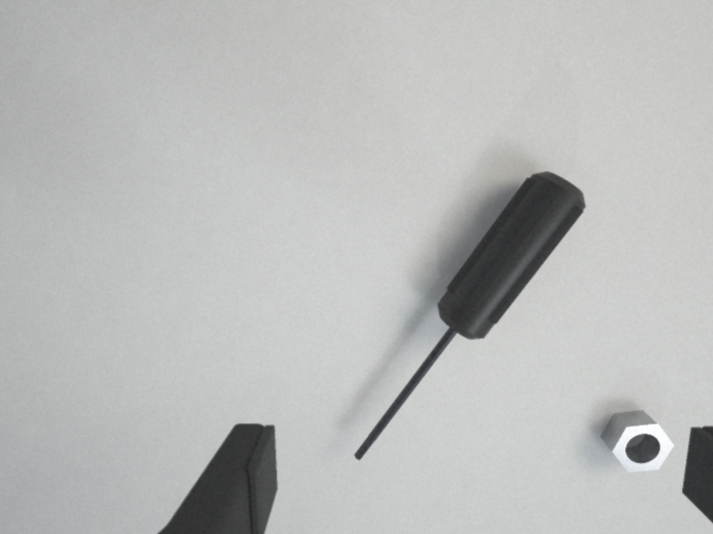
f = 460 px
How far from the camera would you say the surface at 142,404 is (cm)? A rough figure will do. 19 centimeters
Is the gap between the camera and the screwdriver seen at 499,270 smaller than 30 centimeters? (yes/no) yes
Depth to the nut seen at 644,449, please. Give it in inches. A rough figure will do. 7 inches
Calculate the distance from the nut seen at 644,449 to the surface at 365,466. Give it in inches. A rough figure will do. 4 inches
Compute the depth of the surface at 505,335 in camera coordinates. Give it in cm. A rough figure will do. 18 centimeters
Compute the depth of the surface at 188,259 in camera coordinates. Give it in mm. 174 millimeters
